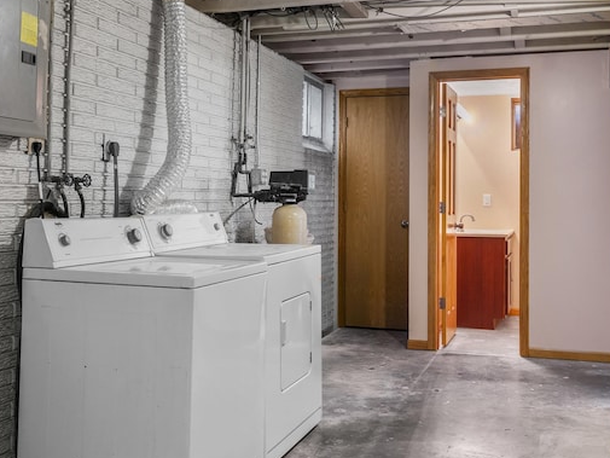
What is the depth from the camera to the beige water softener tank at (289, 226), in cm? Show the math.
Edge pixels: (289, 204), (289, 244)
True size across the line of sight ≈ 25.7 cm
Apparent size = 244 - 204 = 40 px
Focal length ≈ 680 px
Distance = focal length * true size / apparent size = 680 * 25.7 / 40 = 436.9 cm
